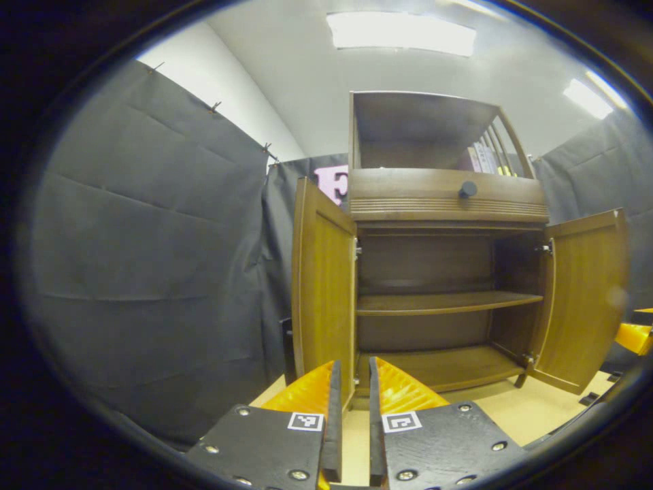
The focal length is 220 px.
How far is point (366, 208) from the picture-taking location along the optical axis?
52.0cm

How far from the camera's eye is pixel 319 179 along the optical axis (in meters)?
1.439

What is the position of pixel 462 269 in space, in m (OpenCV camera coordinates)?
(0.567, 0.114, 0.777)

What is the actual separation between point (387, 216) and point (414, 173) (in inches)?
6.13

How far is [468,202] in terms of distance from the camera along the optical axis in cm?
46.1

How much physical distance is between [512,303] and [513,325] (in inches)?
9.00

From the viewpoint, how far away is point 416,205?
493 mm

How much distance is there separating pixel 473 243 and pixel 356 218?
612mm

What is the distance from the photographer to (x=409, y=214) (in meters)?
0.494

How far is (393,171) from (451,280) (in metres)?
0.578

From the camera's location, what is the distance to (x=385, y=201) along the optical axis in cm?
51.3

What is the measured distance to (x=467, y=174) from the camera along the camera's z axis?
469 mm

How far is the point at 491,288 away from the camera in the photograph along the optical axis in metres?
0.739

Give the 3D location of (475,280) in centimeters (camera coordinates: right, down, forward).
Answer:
(63.1, 17.4, 76.2)

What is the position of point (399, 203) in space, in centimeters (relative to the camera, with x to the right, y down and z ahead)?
(17.8, -11.6, 50.3)

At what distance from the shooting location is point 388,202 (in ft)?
1.674
